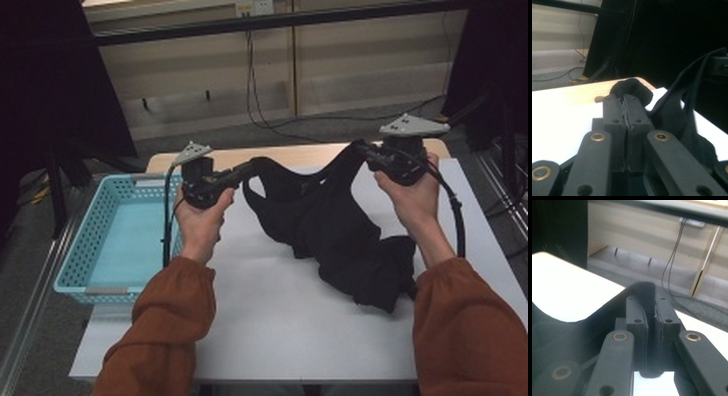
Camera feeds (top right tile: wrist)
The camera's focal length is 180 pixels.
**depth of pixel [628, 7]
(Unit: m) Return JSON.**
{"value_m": 1.30}

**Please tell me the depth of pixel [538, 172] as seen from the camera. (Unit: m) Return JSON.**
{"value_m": 0.05}

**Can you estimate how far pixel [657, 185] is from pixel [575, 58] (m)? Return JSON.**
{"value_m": 2.18}

